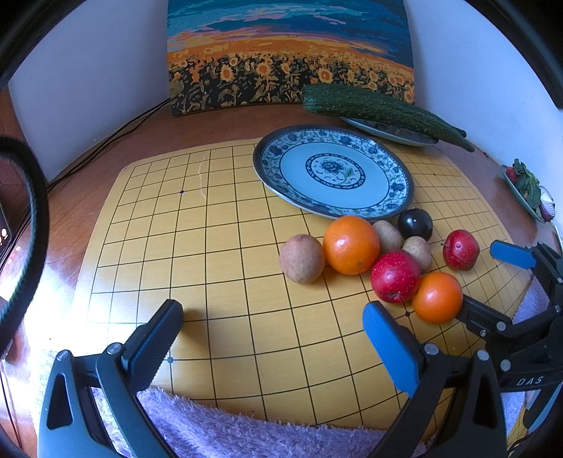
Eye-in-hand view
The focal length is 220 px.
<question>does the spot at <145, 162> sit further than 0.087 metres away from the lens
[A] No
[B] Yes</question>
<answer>B</answer>
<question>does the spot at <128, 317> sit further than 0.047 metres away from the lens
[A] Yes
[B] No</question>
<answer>A</answer>
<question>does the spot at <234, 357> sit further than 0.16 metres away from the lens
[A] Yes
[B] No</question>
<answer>B</answer>
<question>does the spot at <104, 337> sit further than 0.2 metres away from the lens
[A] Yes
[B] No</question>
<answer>B</answer>
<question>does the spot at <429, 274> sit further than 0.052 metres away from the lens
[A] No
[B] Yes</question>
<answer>B</answer>
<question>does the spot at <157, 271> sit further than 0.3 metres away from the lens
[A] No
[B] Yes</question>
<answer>A</answer>
